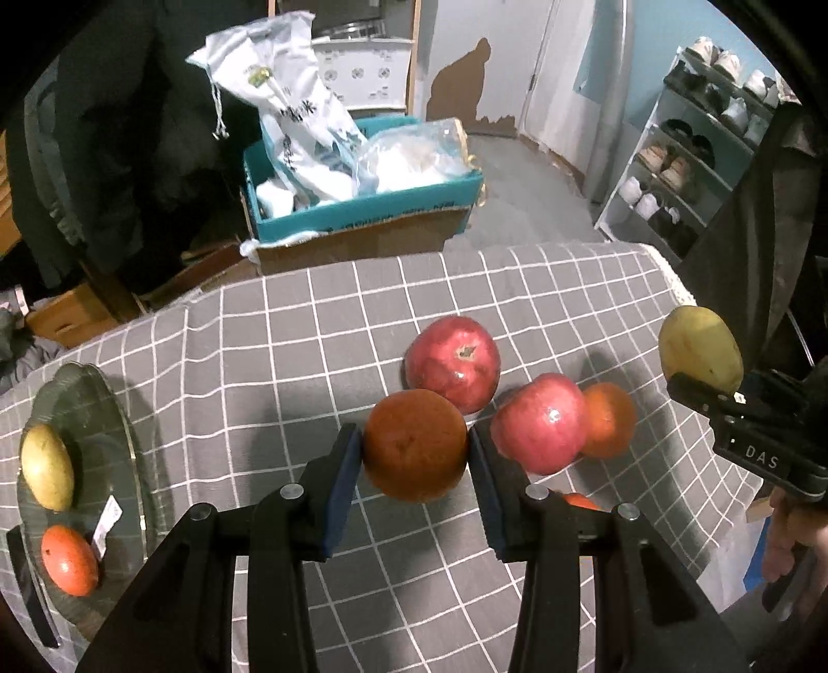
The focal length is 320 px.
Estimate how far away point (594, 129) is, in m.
1.084
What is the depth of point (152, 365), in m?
0.209
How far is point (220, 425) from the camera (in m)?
0.189
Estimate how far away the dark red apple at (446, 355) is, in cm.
21.3
